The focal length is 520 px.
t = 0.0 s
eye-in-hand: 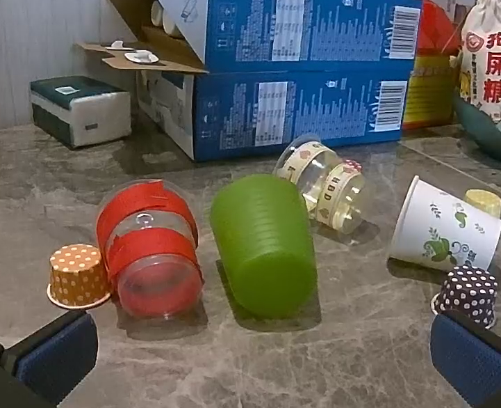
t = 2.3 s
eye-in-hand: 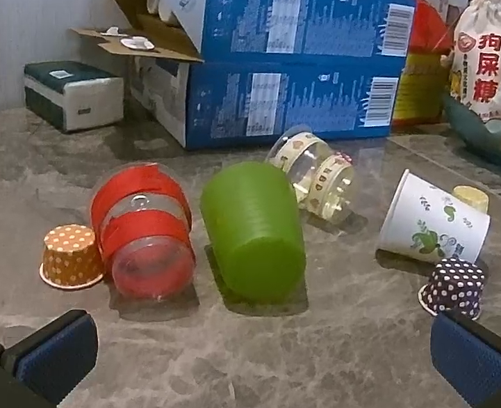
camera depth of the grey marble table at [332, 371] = 29.5 cm
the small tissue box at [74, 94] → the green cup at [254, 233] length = 36.9 cm
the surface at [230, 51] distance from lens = 54.6 cm
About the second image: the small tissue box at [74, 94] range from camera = 58.8 cm
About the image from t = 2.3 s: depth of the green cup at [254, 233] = 32.7 cm
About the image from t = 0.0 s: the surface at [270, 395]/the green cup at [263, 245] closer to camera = The surface at [270, 395]
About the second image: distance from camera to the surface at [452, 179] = 58.9 cm
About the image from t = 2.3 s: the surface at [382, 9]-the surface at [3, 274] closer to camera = The surface at [3, 274]
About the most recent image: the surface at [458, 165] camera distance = 63.8 cm
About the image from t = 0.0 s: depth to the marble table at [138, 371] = 28.8 cm
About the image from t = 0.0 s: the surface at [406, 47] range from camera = 64.5 cm
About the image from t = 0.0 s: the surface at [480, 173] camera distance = 60.4 cm
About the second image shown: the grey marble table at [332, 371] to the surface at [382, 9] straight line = 48.9 cm
